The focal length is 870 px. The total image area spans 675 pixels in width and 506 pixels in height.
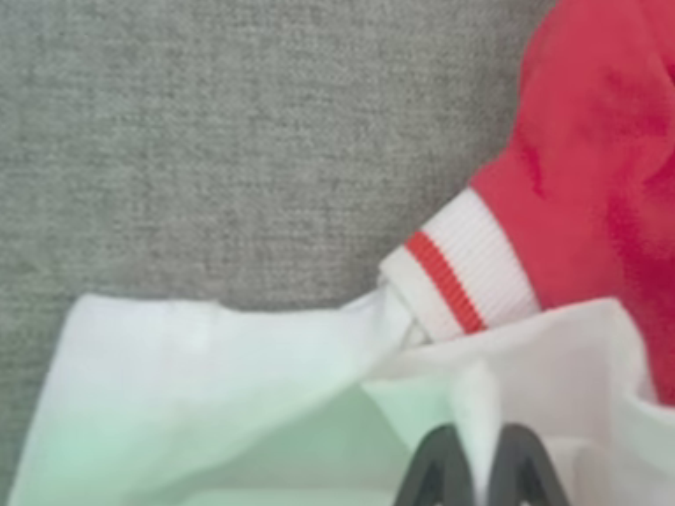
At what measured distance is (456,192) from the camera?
16.0 cm

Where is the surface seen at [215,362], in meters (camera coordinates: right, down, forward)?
(-0.018, 0.017, 0.136)

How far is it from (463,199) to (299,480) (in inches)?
2.17

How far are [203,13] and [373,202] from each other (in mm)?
45

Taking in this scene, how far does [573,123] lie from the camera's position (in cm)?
15.7

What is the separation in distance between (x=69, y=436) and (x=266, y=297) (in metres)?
0.037

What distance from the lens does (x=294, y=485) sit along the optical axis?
133 mm

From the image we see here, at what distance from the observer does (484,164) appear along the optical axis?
0.533 feet

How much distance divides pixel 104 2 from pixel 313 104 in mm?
39

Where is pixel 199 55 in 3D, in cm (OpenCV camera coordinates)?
(-2.4, -3.4, 16.0)

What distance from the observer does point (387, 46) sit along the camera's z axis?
0.546 feet

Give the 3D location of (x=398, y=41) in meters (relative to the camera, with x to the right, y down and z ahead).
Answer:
(0.012, -0.040, 0.167)

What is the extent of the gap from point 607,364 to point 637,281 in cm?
4.0

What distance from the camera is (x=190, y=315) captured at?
0.142 m

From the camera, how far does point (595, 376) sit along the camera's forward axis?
12.1 cm

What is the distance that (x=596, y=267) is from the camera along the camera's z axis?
0.499ft

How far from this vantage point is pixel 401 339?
0.453ft
